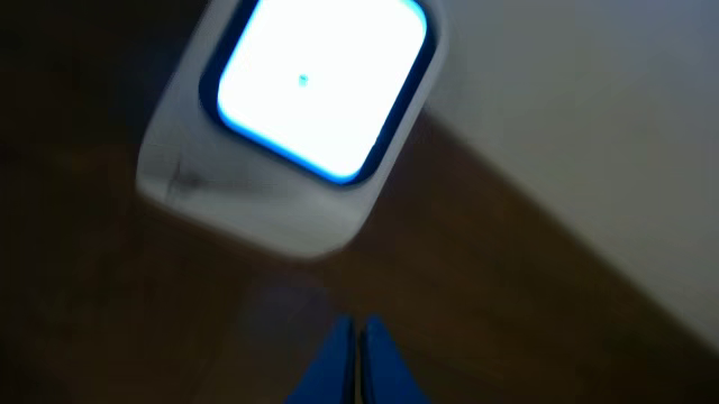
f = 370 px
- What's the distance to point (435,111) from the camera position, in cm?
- Approx. 25.8 cm.
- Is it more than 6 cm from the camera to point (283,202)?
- Yes.
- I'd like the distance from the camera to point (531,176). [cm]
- Approx. 27.7 cm.
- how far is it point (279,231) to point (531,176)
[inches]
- Approx. 8.2 in.
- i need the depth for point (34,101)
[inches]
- Approx. 6.0 in.
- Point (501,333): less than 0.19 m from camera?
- No.
